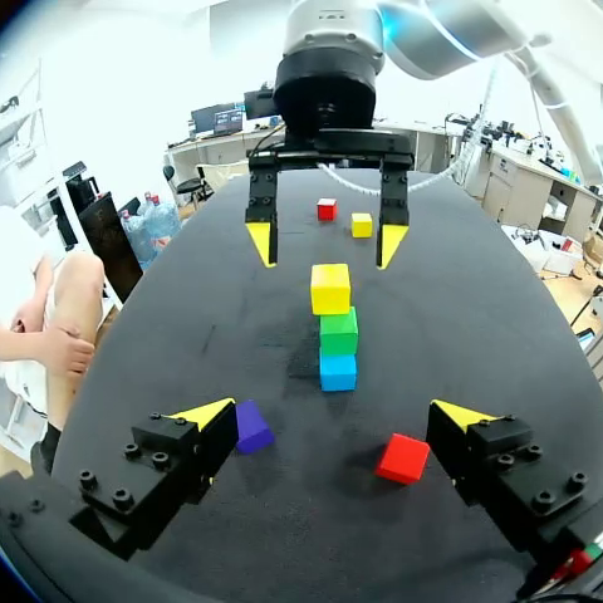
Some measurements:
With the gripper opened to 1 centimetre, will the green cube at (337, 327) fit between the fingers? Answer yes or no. no
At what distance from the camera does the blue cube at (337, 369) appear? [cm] 21.7 centimetres
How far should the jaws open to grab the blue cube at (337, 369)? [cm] 2.9 centimetres
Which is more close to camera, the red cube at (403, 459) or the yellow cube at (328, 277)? the red cube
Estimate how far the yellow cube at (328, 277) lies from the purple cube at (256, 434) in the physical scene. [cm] 13.7 centimetres
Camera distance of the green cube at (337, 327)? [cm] 21.2 centimetres
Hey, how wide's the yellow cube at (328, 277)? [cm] 3.0 centimetres
